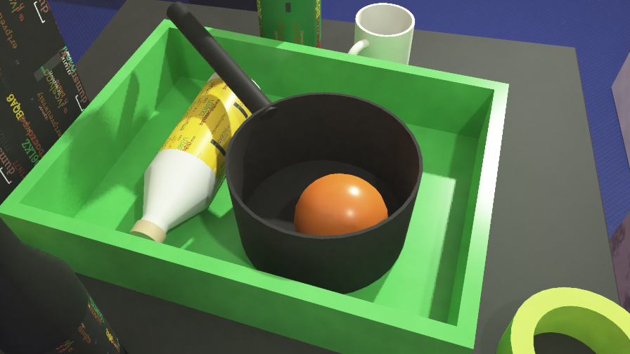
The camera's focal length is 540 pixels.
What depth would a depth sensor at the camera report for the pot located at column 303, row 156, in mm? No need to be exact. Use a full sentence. In this image, the depth of the pot located at column 303, row 156 is roughly 579 millimeters.
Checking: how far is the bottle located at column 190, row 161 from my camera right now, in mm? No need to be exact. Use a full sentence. The bottle located at column 190, row 161 has a depth from the camera of 505 millimeters.
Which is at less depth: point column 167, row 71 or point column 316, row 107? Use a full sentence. From the camera's viewpoint, the closer of point column 167, row 71 and point column 316, row 107 is point column 316, row 107.
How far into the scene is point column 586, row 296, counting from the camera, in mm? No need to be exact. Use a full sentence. Relative to the camera, point column 586, row 296 sits at a depth of 434 millimeters.
